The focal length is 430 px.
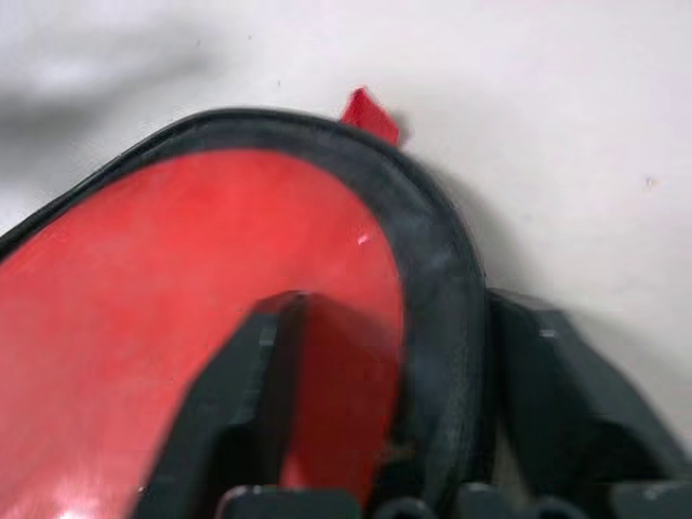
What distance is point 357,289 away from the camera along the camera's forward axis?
9.9 cm

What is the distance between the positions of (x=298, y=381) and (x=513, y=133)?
10.0cm

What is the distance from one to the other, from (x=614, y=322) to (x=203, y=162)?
0.398ft

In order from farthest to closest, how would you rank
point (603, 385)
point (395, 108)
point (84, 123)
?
point (84, 123), point (395, 108), point (603, 385)

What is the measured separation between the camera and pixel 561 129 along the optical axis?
128 mm

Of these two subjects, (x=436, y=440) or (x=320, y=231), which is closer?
(x=436, y=440)

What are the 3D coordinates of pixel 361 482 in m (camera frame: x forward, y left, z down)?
(0.078, -0.004, 0.041)

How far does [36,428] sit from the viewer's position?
0.342ft

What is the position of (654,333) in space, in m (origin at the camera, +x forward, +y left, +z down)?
(0.094, -0.070, 0.017)

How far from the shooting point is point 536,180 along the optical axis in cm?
12.2

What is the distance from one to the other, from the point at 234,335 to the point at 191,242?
5.8 centimetres

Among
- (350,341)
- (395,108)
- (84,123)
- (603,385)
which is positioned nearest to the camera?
(603,385)

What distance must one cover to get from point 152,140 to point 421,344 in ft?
0.385

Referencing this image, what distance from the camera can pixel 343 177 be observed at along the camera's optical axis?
0.116 m

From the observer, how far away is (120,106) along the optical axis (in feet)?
0.702

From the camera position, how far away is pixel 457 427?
74 millimetres

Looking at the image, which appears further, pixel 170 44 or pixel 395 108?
pixel 170 44

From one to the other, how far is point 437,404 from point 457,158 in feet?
0.273

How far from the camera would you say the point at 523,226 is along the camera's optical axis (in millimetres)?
116

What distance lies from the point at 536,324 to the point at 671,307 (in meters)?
0.049

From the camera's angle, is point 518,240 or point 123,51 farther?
point 123,51

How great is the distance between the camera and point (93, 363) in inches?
4.31

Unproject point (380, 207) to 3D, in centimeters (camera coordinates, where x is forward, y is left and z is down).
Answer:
(10.8, -1.0, -1.3)
